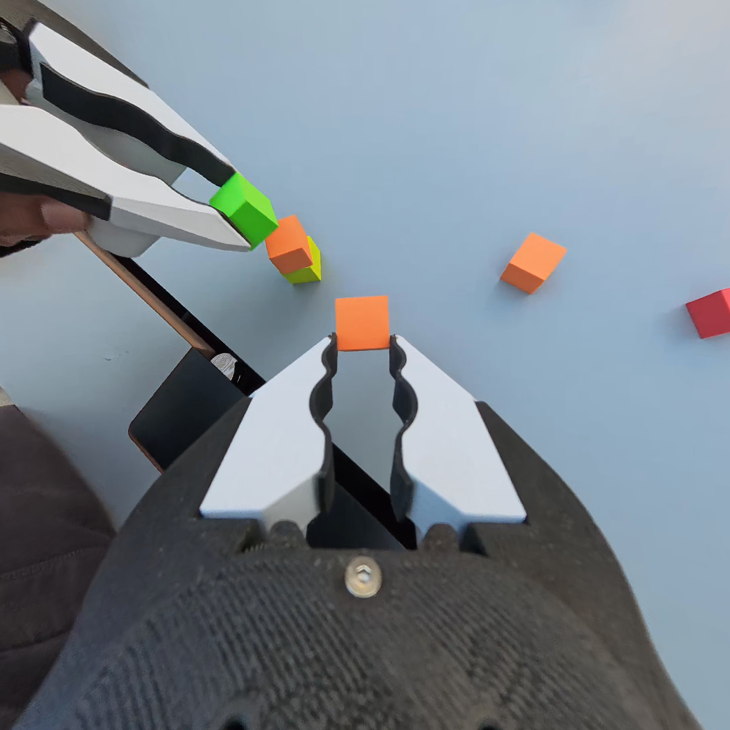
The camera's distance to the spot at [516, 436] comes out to 3 inches.
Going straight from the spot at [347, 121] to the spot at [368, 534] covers 13 inches.
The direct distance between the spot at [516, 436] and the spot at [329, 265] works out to 8 inches.
